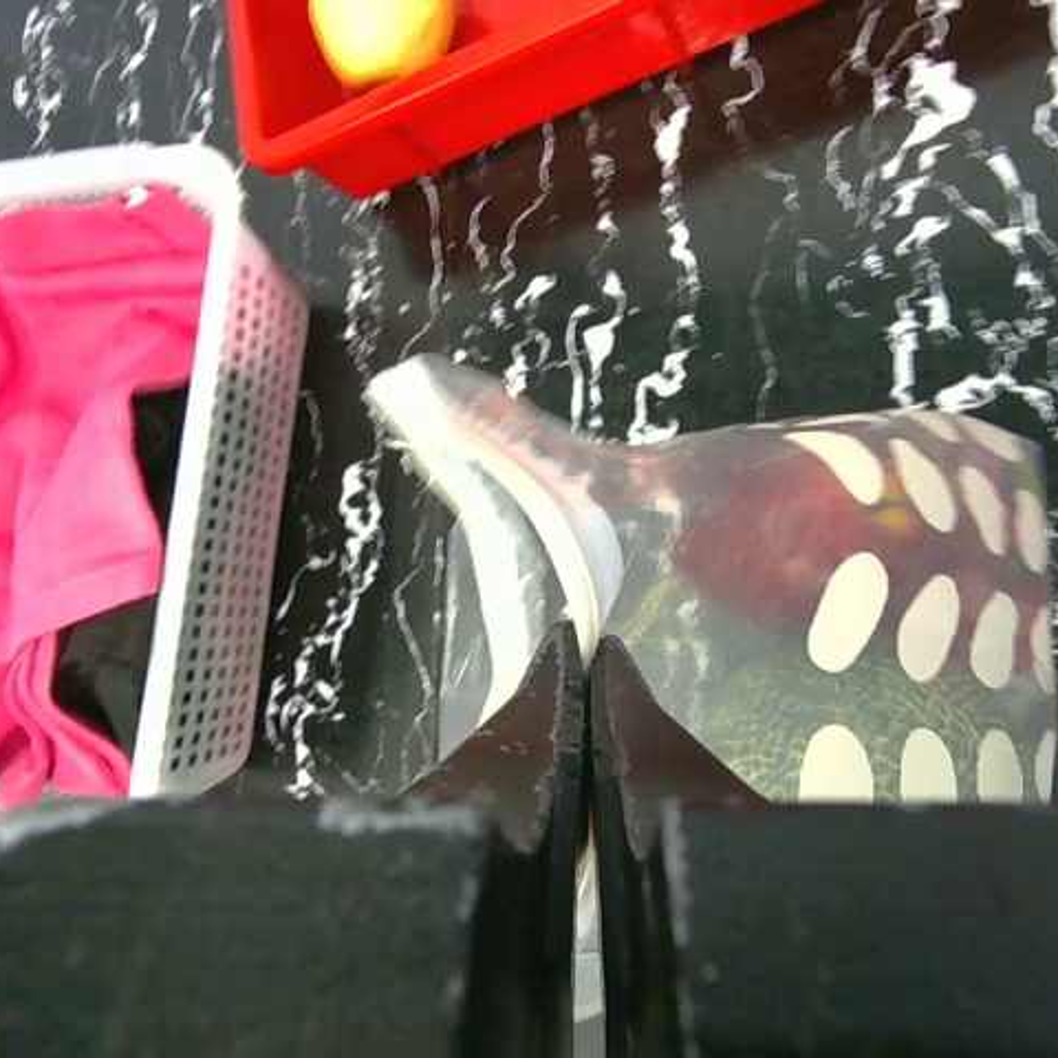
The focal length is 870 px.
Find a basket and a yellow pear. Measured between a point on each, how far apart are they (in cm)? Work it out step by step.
Basket: pixel (214, 596), depth ≈ 41.8 cm
Yellow pear: pixel (375, 42), depth ≈ 44.1 cm
Offset across the image ≈ 29.3 cm
Depth offset = 44.1 - 41.8 = 2.3 cm
Straight-line distance = √(offset across the image² + depth offset²) = √(29.3² + 2.3²) = 29.4 cm
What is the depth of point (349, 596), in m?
0.47
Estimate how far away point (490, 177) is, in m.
0.47
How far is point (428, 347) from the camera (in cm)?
47.1
